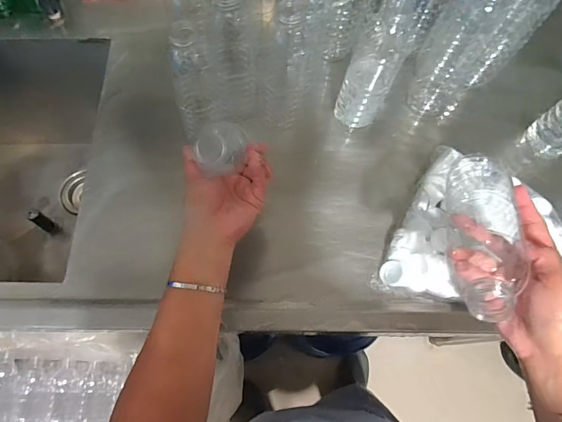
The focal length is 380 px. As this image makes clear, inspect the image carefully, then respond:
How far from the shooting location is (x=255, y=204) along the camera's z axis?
1.324 ft

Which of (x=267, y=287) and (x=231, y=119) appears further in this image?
(x=267, y=287)

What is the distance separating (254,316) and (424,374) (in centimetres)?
104.1

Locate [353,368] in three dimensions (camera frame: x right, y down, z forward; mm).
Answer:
(223, 497, 1248)

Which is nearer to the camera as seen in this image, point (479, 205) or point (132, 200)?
point (479, 205)

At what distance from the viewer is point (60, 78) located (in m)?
1.228

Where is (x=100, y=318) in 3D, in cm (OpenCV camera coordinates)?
(-23.7, 14.1, 48.8)

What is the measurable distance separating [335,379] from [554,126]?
3.179ft

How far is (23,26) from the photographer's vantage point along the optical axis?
0.697 meters

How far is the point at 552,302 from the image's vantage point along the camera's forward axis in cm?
35.1

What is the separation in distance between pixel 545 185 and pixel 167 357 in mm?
586

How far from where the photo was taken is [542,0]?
504mm

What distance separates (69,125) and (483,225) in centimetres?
133.1

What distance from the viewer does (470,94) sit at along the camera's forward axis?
0.651 meters

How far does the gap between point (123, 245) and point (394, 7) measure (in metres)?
0.530

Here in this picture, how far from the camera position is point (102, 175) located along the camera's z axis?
22.16 inches

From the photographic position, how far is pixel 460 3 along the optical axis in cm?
55.2

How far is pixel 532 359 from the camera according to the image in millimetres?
362

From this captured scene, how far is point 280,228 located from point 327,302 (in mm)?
158

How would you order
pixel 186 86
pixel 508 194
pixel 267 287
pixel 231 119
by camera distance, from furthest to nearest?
pixel 267 287 → pixel 231 119 → pixel 186 86 → pixel 508 194

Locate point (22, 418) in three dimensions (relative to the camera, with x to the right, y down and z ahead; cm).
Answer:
(-48.7, 39.2, 69.2)

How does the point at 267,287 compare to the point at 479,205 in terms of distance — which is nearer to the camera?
the point at 479,205

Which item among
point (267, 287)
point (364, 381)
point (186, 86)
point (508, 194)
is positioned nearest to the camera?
point (508, 194)
